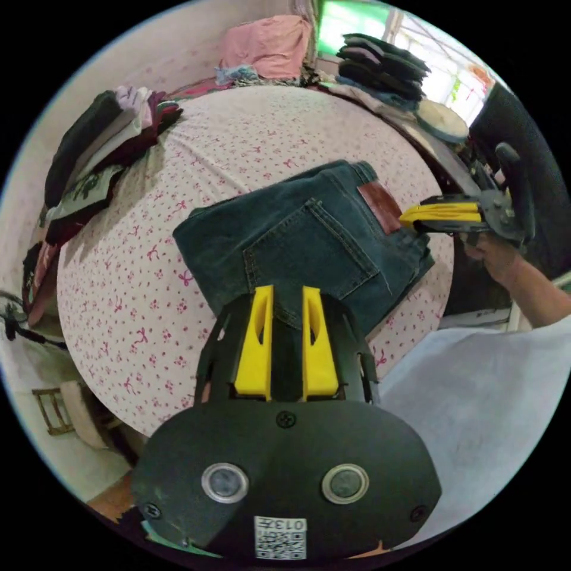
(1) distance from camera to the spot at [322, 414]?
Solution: Estimated at 0.047 m.
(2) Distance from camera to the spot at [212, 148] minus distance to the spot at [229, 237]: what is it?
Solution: The gap is 0.091 m.
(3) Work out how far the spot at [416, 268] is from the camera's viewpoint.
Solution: I'd say 0.245 m.
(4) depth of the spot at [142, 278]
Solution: Depth: 0.252 m.
